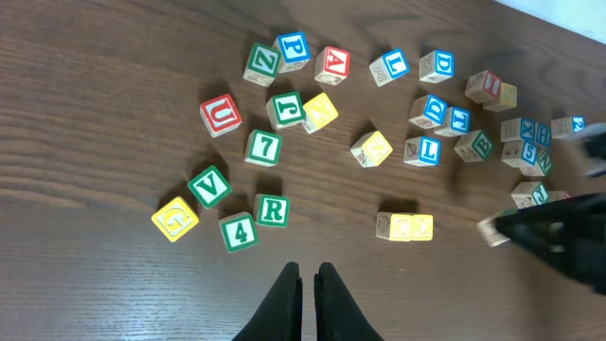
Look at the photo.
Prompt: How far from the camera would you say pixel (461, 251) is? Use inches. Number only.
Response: 16.5

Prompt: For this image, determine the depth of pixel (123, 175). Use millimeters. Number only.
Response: 289

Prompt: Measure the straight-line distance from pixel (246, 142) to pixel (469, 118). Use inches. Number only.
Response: 11.2

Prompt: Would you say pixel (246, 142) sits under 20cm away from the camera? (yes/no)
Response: no

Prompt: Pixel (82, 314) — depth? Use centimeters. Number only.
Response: 27.2

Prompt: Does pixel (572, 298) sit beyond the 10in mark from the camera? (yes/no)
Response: yes

